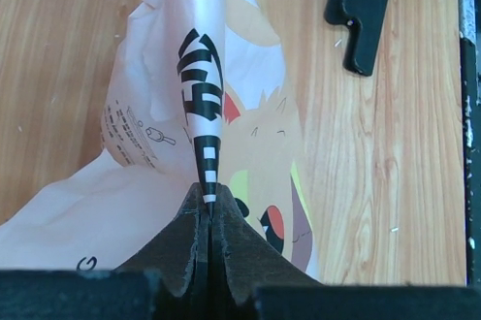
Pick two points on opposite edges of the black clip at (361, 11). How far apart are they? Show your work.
Real size ~ 4.4 cm
Opposite edges: (326, 4), (384, 16)
Size in the image = sqrt((384 - 326)**2 + (16 - 4)**2) = 59 px
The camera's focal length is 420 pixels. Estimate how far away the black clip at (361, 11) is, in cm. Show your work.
Depth = focal length * real size / size in the image = 420 * 4.4 / 59 = 31.3 cm
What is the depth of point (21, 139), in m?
0.28
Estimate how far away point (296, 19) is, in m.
0.32
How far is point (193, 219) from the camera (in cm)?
11.2
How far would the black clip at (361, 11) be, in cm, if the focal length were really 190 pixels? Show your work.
Depth = focal length * real size / size in the image = 190 * 4.4 / 59 = 14.2 cm
